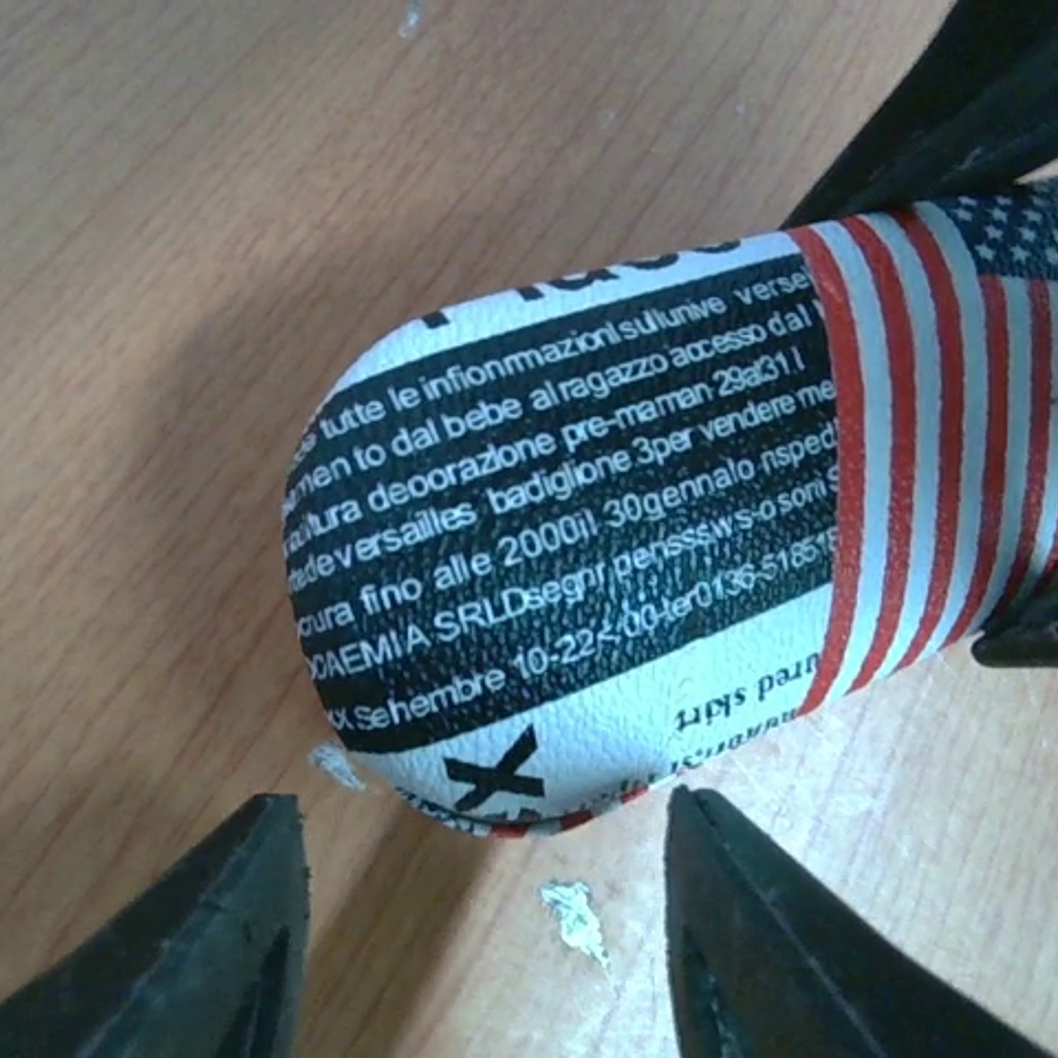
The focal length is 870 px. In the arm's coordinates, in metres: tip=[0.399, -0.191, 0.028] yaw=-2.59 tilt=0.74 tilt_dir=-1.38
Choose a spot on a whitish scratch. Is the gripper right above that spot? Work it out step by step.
Whitish scratch: at (569, 898)
Going straight down, the gripper lands at: (483, 847)
Error right in the picture ≈ 0.018 m
Error up in the picture ≈ -0.009 m
Picture right, in the arm's axes = (cos(yaw), sin(yaw)) = (cos(-2.59), sin(-2.59)) = (-0.852, -0.524)
Picture up, in the arm's axes = (-sin(yaw), cos(yaw)) = (0.524, -0.852)
Move = error right · picture right + error up · picture up = 0.018 · (-0.852, -0.524) + (-0.009) · (0.524, -0.852) = (-0.020, -0.002) m
Goal = tip + move = (0.399, -0.191) + (-0.020, -0.002) = (0.379, -0.193) m
Length of the move = √((-0.020)² + (-0.002)²) = 0.02010 m
Lined up (within 0.02 m)? 0.02010 ≥ 0.02, so no
